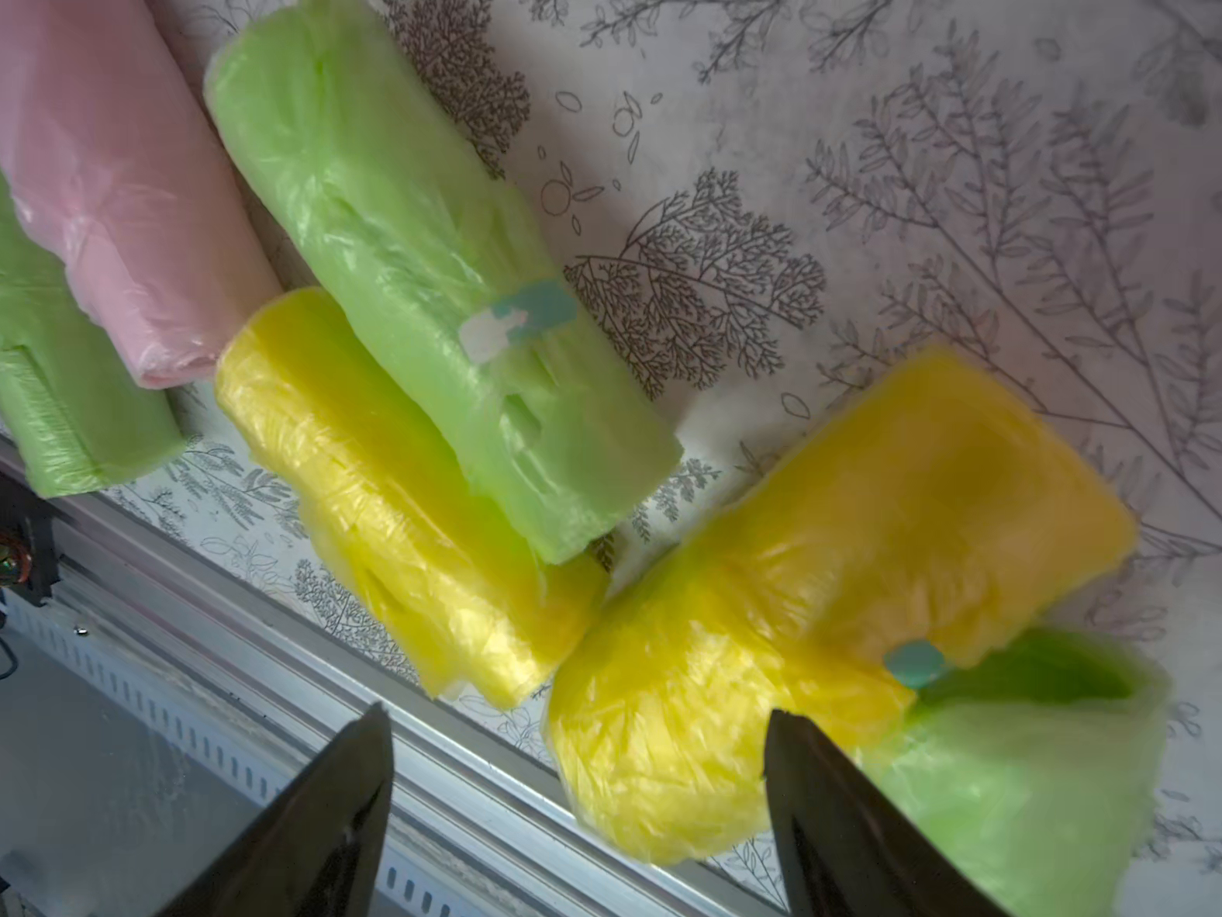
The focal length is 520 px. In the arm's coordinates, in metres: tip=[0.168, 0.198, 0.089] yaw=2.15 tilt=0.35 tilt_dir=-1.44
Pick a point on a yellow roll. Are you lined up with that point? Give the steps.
Yellow roll: at (830, 580)
Going straight down, the gripper lands at: (639, 591)
Gap right in the picture ~ 0.044 m
Gap up in the picture ~ 0.019 m
Picture right, in the arm's axes = (cos(yaw), sin(yaw)) = (cos(2.15), sin(2.15)) = (-0.547, 0.837)
Picture up, in the arm's axes = (-sin(yaw), cos(yaw)) = (-0.837, -0.547)
Move = gap right * picture right + gap up * picture up = 0.044 * (-0.547, 0.837) + 0.019 * (-0.837, -0.547) = (-0.040, 0.026) m
New position = tip + move = (0.168, 0.198) + (-0.040, 0.026) = (0.128, 0.224) m
Distance to move = sqrt((-0.040)**2 + 0.026**2) = 0.048 m
Lined up (within 0.02 m)? 0.048 >= 0.02, so no
